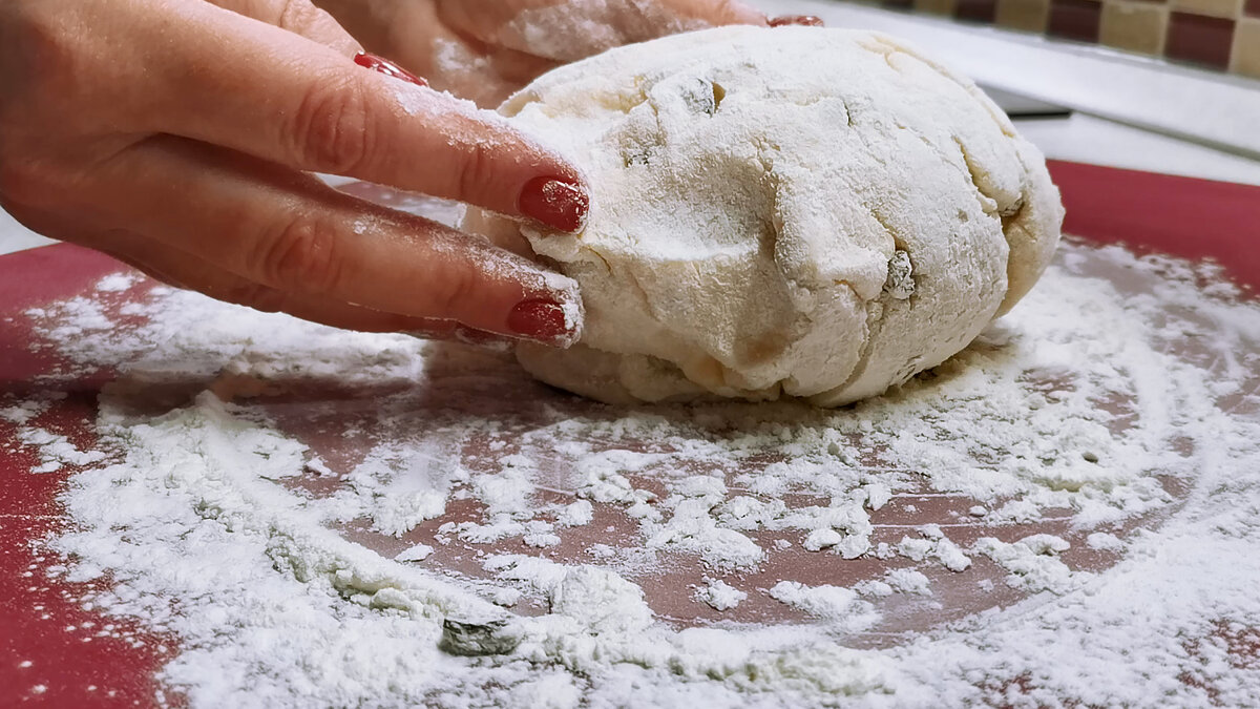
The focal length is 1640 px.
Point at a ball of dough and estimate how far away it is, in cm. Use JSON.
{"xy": [779, 213], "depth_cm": 28.0}
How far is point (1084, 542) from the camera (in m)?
0.258
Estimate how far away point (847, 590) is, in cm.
24.7
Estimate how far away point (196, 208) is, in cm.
27.6
